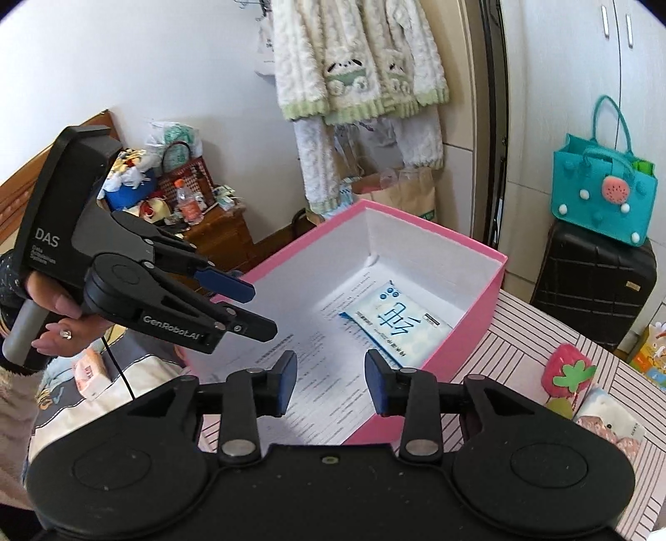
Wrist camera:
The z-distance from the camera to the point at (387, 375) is 10.5 cm.
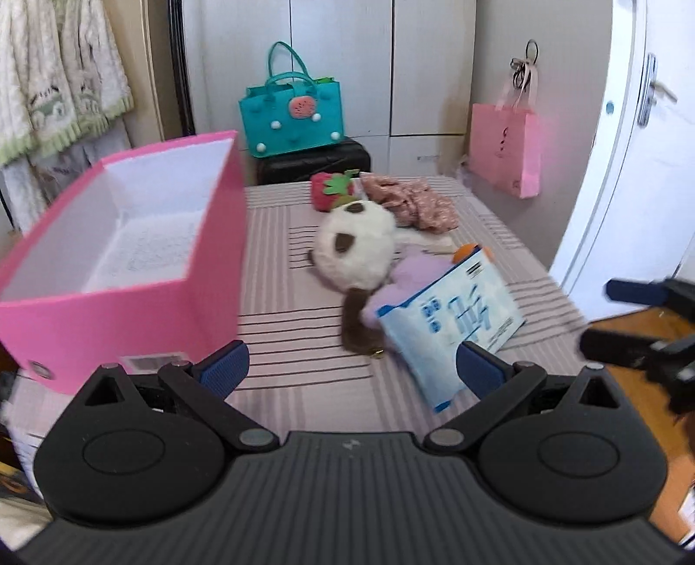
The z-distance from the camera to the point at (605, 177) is 66.2 cm.
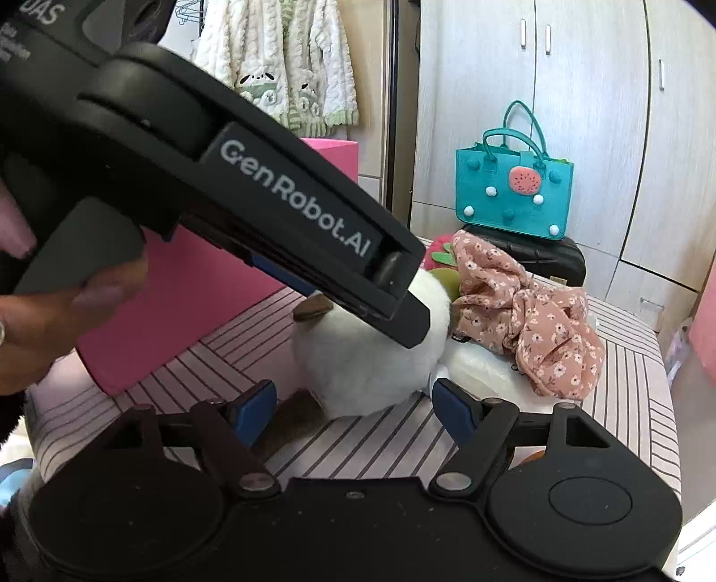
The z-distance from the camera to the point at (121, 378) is 16.8 cm.
